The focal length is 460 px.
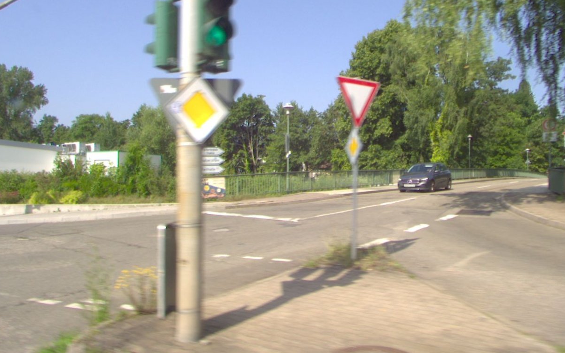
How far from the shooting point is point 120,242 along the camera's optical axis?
1026cm

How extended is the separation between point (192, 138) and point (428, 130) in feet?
136

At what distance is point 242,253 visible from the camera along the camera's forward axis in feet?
28.1

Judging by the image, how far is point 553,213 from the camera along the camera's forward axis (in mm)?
12854

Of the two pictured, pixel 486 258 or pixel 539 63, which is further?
pixel 539 63

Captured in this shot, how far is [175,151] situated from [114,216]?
5924cm

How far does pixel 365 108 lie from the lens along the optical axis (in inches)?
278

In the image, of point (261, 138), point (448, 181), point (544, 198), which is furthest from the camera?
point (261, 138)

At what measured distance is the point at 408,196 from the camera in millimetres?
21349

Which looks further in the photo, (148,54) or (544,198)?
(544,198)

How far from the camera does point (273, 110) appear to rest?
218 feet

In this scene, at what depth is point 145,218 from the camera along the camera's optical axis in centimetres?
1482

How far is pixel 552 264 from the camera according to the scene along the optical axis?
23.4 ft

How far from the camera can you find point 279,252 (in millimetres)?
8495

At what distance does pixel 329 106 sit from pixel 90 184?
33856 millimetres

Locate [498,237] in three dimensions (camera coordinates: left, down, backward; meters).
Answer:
(-4.67, 1.27, -9.72)

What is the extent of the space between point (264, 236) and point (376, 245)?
2781 mm

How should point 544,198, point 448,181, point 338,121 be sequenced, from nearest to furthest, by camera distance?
point 544,198
point 448,181
point 338,121

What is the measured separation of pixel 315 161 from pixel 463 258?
171ft

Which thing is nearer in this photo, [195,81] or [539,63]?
[195,81]

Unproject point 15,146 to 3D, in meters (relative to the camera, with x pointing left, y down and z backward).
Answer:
(39.97, -4.33, -70.55)

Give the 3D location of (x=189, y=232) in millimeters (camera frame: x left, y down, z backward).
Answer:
(2296, 1346, -11541)

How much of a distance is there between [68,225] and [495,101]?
43.3 m
